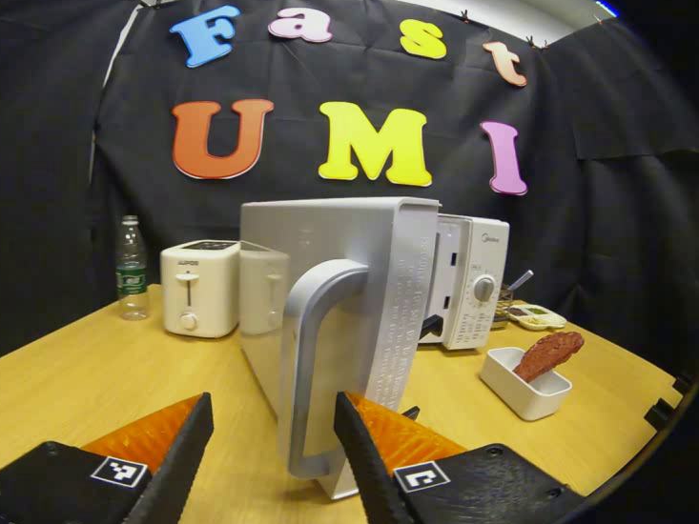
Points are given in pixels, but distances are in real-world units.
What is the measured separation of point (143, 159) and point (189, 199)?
20.6cm

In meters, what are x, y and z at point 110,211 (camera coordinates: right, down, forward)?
(-0.675, -0.170, 0.666)

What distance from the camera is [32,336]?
442mm

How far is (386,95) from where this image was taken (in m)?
0.824

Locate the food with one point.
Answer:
[546,353]

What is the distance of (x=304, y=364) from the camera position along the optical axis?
12.6 centimetres

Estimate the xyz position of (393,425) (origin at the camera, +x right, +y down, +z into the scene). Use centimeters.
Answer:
(2.1, 7.4, 10.7)

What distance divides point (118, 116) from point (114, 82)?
0.169m

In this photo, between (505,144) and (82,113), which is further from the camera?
(505,144)

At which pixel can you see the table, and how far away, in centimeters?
(62, 384), 20.3 centimeters

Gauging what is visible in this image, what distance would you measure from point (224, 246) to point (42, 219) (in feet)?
1.835

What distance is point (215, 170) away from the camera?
0.744m

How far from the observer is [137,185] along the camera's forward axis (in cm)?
67.5

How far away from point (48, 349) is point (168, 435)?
0.404 meters

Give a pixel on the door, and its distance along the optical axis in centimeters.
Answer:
(348, 298), 13.9 centimeters

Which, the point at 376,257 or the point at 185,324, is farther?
the point at 185,324

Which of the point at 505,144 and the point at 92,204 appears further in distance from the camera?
the point at 505,144

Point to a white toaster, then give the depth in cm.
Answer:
(200, 287), 40.4 cm

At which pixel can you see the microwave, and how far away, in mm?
(467,279), 428 mm

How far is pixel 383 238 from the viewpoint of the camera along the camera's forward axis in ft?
0.409

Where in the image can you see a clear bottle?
(132, 268)

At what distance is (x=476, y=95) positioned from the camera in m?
0.852

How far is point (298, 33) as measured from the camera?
2.428 feet
